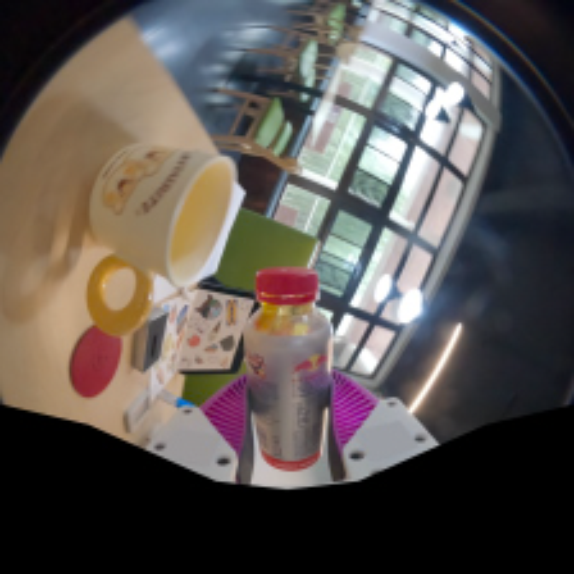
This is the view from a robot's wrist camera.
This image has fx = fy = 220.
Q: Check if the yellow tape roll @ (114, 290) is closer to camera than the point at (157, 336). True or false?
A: true
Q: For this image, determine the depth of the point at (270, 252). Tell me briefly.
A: Estimated at 3.5 feet.
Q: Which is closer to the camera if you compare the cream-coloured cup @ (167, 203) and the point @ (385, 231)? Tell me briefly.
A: Should be the cream-coloured cup.
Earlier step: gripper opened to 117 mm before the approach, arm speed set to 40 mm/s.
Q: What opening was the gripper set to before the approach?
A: 117 mm
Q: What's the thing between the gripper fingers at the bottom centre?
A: a bottle with a red cap
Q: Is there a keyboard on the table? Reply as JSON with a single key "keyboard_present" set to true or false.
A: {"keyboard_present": false}
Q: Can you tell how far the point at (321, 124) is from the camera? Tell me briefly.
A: Depth: 6.2 feet.
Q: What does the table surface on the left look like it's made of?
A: It looks like light-coloured wood or a wood-effect laminate.
